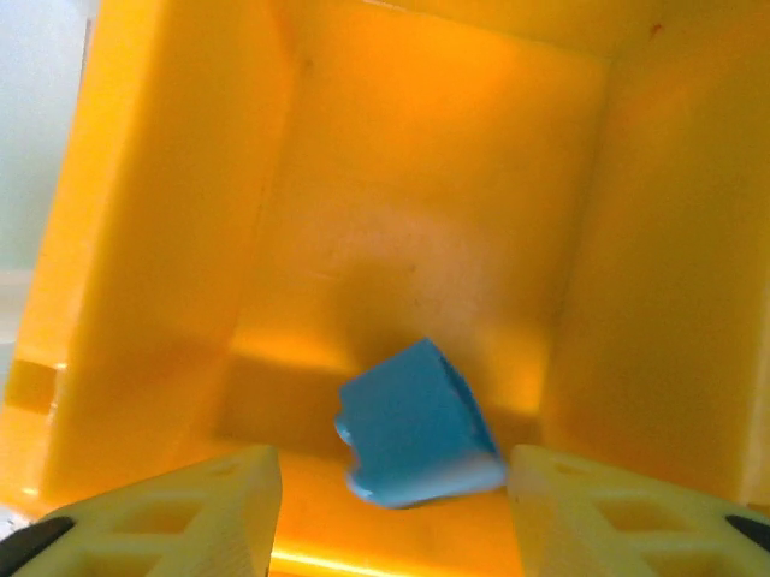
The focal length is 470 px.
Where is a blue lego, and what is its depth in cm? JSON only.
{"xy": [413, 426], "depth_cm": 10.5}
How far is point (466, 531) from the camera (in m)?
0.117
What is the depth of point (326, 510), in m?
0.114
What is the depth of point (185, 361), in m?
0.110
